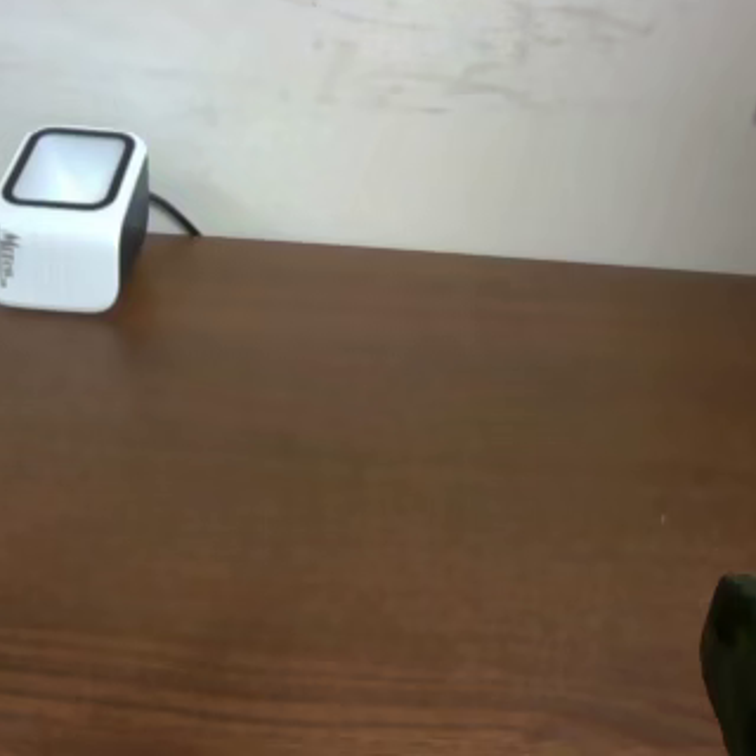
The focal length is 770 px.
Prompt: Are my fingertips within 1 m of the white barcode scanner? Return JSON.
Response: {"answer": true}

